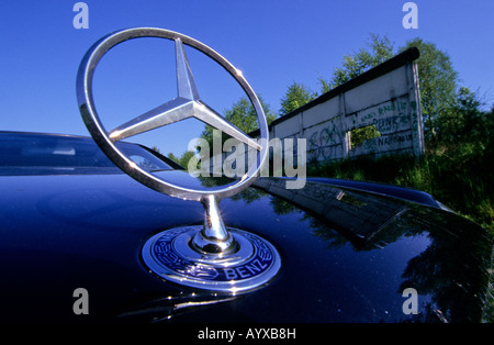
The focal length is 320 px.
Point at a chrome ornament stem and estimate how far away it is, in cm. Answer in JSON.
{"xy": [213, 231], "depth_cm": 12.6}
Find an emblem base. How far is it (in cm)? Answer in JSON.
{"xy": [209, 265], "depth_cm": 11.5}
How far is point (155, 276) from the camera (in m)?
0.11
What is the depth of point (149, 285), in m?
0.10
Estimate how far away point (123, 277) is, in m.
0.11
